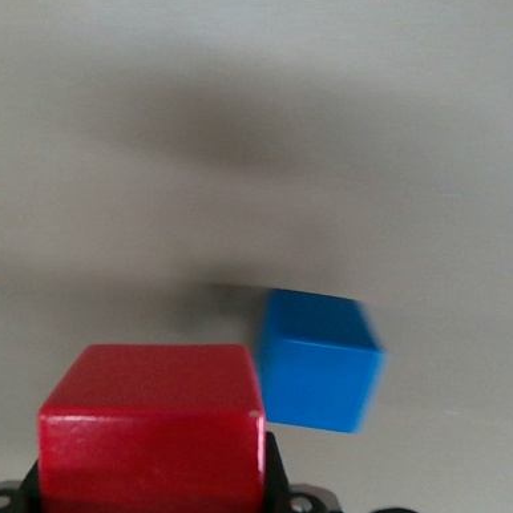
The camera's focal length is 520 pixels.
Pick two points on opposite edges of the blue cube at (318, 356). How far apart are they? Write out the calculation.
Actual span ~ 6.6 cm
Edges: (309, 426), (327, 296)
Apparent span = sqrt((327 - 309)**2 + (426 - 296)**2) = 131 px
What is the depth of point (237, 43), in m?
0.224
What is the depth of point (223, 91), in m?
0.233
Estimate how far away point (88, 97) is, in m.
0.237
